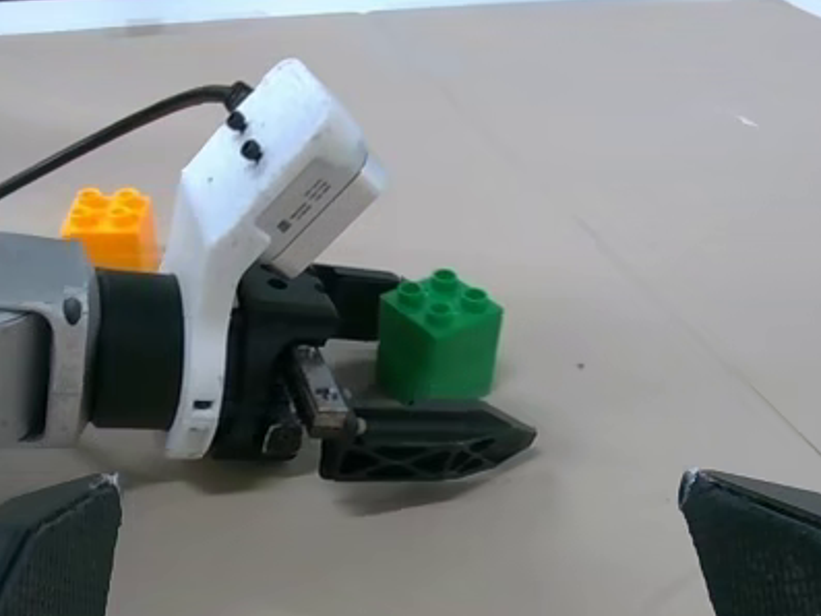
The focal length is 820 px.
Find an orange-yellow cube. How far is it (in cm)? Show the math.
Location: (112, 228)
Opposite edges: (63, 230), (154, 230)
Span in the image = 154 - 63 = 91 px
Real span ≈ 3.4 cm
Depth = focal length · real span / span in the image = 820 · 3.4 / 91 = 30.6 cm
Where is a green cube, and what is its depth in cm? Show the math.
Location: (439, 348)
Opposite edges: (378, 333), (496, 339)
Span in the image = √((496 - 378)² + (339 - 333)²) = 118 px
Real span ≈ 4.0 cm
Depth = focal length · real span / span in the image = 820 · 4.0 / 118 = 27.8 cm
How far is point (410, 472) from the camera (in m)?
0.246
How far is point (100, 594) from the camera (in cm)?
9.1
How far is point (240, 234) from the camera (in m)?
0.203
